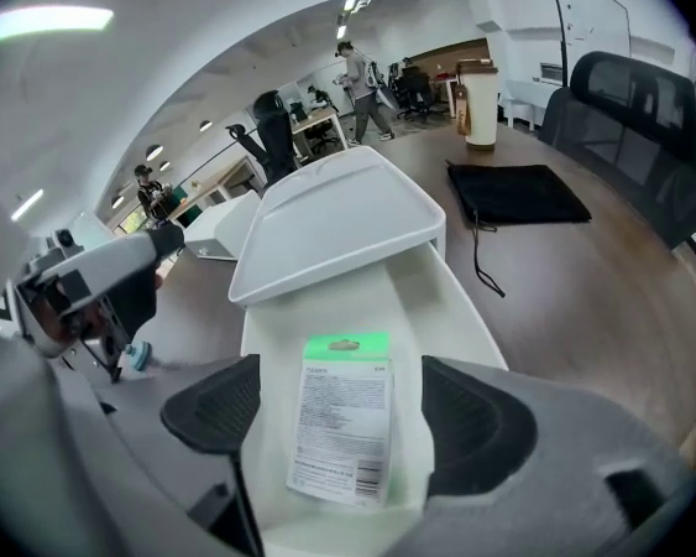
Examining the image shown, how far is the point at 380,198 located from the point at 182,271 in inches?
24.35

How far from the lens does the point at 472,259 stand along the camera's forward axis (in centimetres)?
18.8

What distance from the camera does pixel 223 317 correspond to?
0.266 m

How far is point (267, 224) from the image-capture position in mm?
215

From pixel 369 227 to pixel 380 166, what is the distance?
11.5 centimetres

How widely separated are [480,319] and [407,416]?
0.085 meters

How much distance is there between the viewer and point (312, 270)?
0.130 meters

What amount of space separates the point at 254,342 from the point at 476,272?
22.8cm

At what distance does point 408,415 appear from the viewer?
11.6 centimetres

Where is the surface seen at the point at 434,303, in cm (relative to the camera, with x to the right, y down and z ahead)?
(7.6, 2.3, 15.6)

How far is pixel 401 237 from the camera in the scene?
0.124 m

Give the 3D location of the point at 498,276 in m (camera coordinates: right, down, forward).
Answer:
(0.158, 0.000, 0.166)

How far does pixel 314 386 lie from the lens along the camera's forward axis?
0.443 feet

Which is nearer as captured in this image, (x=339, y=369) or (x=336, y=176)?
(x=339, y=369)

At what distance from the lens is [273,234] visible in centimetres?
19.5

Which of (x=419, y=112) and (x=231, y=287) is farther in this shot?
(x=419, y=112)

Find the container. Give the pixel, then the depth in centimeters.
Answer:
(464, 315), 10.9 centimeters

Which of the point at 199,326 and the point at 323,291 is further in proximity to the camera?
the point at 199,326

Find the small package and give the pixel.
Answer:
(344,389)
